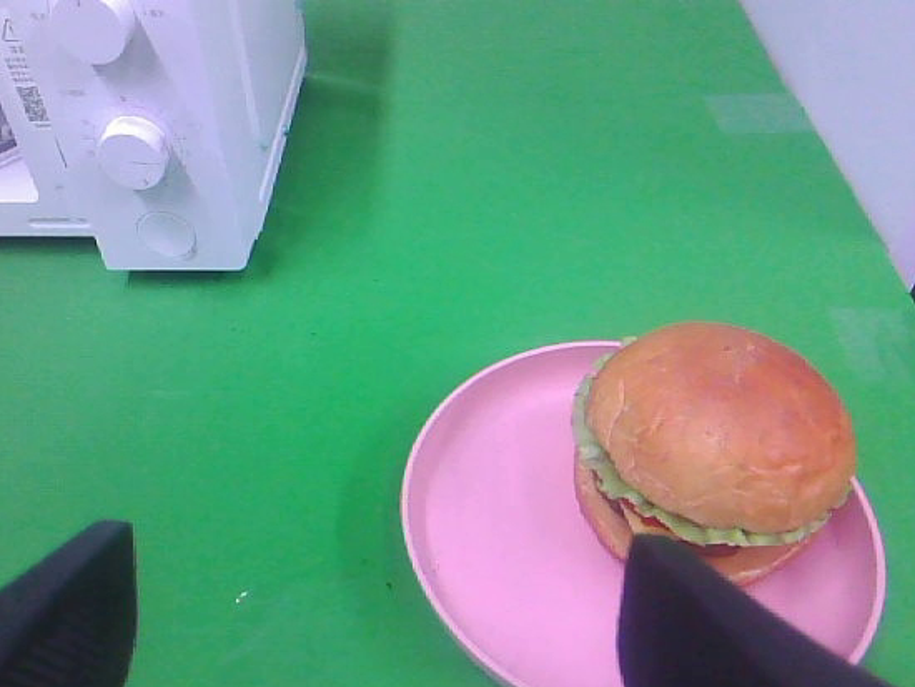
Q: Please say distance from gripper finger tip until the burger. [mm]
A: About 239 mm from the burger.
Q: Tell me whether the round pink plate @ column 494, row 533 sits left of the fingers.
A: No
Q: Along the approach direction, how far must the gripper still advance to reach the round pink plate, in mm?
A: 245 mm forward.
